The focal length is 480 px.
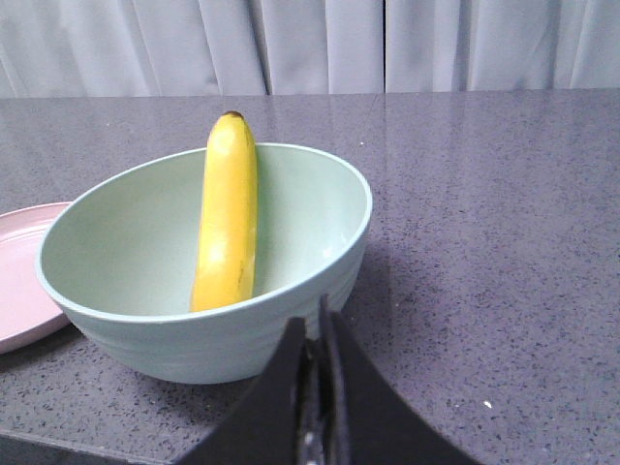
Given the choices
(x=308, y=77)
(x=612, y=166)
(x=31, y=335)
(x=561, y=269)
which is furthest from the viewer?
(x=308, y=77)

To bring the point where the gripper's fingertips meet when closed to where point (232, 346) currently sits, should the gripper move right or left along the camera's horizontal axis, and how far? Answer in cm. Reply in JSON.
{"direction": "left", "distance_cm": 3.9}

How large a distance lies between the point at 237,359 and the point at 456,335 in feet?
0.502

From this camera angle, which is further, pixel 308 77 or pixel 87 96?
pixel 87 96

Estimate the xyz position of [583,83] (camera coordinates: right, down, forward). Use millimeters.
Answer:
(393, -195, 684)

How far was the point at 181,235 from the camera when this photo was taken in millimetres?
383

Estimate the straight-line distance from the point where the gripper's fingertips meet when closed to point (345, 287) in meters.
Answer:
0.147

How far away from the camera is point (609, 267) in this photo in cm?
35.8

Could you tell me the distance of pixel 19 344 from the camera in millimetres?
328

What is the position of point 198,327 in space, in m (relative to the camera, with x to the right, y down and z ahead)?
(-0.050, 0.049, 0.218)

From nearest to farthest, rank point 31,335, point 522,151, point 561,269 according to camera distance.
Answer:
point 31,335
point 561,269
point 522,151

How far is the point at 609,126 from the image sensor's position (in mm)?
570

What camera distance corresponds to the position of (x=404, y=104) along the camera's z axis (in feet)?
2.327

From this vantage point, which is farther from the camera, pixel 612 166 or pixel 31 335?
pixel 612 166

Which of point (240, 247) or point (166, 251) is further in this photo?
point (166, 251)

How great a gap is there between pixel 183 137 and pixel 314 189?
1.249 ft

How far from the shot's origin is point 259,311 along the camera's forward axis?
0.224m

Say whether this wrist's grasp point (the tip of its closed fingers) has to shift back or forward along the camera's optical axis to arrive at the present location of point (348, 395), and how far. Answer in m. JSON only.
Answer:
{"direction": "back", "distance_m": 0.038}

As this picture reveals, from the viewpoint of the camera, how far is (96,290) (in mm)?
309

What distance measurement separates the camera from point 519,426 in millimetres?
257

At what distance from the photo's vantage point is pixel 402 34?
0.713m

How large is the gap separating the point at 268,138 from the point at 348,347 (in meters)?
0.576

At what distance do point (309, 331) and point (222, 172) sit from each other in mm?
246

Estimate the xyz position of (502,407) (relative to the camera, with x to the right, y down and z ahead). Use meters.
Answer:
(0.109, 0.103, 0.268)

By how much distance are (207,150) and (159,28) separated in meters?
0.551

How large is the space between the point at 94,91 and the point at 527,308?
850 millimetres

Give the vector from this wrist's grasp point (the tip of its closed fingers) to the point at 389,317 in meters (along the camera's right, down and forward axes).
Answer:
(0.055, 0.036, 0.220)
